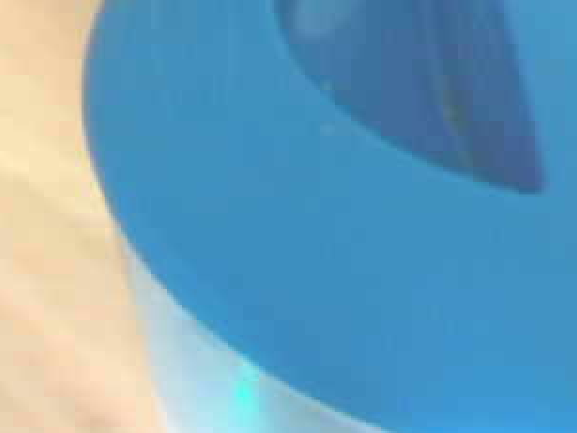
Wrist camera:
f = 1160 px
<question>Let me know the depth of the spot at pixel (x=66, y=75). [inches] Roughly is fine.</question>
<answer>The camera is 16 inches from the spot at pixel (x=66, y=75).</answer>
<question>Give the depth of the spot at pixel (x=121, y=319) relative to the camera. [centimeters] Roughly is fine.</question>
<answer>The spot at pixel (x=121, y=319) sits about 41 centimeters away.</answer>
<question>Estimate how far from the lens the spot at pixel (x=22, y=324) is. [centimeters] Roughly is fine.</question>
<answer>Somewhere near 41 centimeters.</answer>
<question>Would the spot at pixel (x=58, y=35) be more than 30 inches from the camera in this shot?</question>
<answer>No</answer>
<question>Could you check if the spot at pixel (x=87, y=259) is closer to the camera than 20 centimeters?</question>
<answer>No</answer>
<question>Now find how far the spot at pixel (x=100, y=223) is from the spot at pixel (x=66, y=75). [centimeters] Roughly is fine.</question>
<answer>That's roughly 5 centimeters.</answer>
